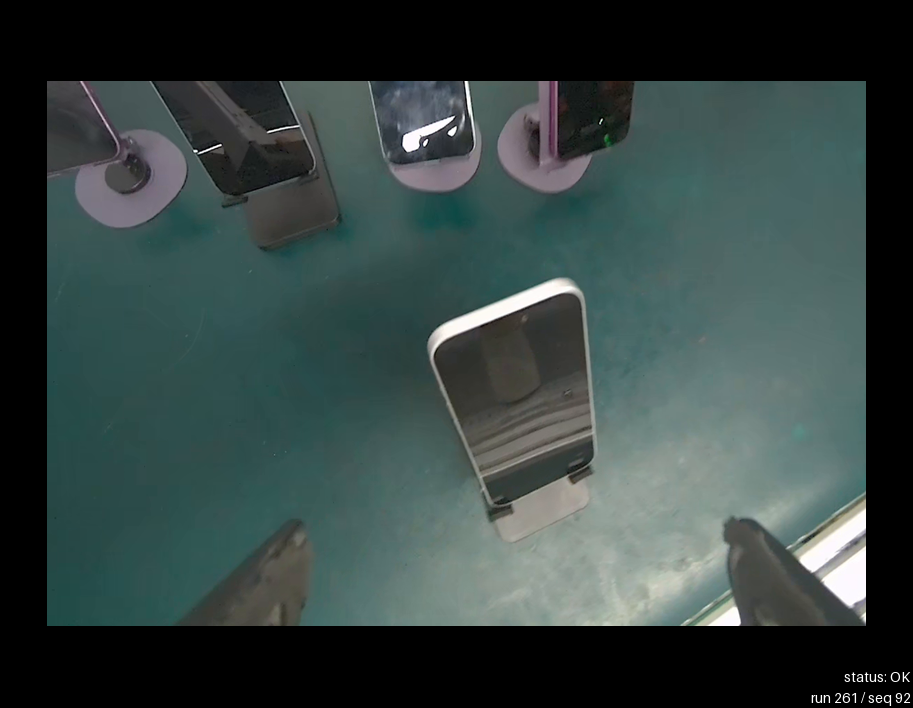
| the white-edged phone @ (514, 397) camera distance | 22.9 cm. |
